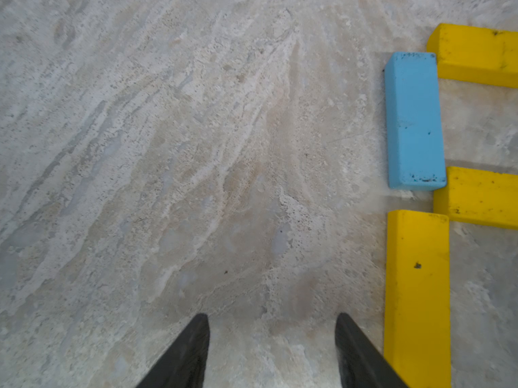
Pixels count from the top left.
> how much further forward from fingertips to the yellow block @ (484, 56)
11.1 cm
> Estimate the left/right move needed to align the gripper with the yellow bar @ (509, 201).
Right 13.9 cm
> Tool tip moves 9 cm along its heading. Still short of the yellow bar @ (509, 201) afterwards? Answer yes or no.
No
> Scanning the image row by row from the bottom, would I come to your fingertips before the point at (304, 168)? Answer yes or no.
Yes
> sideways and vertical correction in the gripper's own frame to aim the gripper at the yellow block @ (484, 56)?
Right 14.0 cm; up 9.6 cm
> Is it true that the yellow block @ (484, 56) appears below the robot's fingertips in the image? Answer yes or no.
No
